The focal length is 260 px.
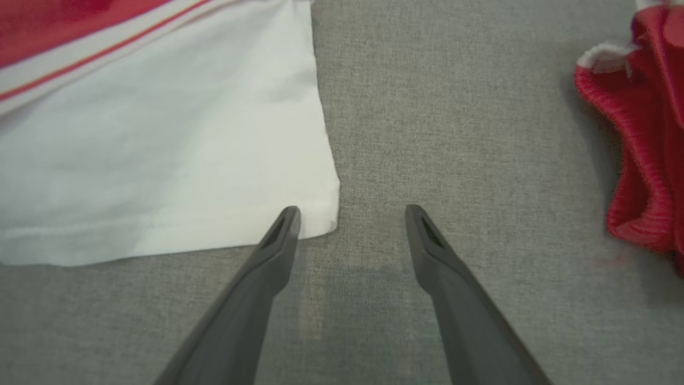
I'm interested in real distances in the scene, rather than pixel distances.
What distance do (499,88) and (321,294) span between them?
0.14 metres

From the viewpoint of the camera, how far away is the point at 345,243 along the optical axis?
0.384ft

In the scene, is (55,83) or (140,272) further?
(140,272)

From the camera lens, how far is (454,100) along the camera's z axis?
13.7 centimetres

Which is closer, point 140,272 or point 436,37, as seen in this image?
point 140,272

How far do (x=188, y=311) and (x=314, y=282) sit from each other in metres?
0.06

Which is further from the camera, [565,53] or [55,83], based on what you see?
[565,53]

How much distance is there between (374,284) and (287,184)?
58 millimetres

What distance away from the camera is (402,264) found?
0.12 m

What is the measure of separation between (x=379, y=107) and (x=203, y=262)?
4.35 inches

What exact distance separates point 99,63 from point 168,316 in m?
0.10

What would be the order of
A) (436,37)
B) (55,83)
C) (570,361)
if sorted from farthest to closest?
(436,37) > (570,361) > (55,83)

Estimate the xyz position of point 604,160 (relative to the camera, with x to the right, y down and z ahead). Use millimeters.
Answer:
(136, -16, 131)

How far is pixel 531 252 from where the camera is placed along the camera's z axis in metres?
0.12

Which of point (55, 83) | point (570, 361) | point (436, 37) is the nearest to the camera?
point (55, 83)

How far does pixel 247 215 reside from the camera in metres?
0.12

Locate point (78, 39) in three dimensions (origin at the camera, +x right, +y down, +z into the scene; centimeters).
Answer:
(-10.2, -5.9, 9.6)

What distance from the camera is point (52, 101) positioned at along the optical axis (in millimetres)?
89

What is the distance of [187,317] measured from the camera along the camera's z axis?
0.359 feet

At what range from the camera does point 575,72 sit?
0.429 feet

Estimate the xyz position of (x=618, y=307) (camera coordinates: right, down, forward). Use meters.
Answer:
(0.128, 0.054, 0.115)

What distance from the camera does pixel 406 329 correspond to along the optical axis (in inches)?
4.34

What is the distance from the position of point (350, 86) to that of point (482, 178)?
3.19 inches
